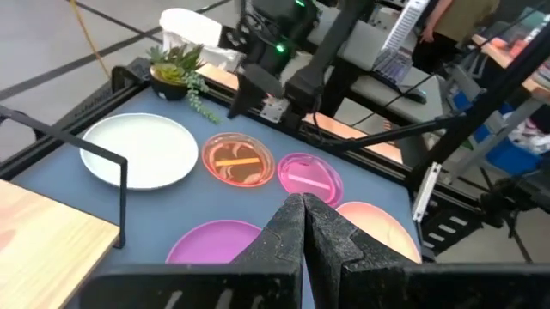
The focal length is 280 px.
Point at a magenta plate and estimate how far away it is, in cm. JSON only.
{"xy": [308, 176], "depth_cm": 64.5}
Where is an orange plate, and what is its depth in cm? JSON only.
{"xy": [237, 158], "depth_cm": 60.8}
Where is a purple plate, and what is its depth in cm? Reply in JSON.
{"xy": [212, 244], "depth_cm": 43.9}
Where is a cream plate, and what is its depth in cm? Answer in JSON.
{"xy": [146, 137], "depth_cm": 55.9}
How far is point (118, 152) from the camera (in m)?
0.514
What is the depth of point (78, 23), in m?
2.287
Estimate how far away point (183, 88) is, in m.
0.651
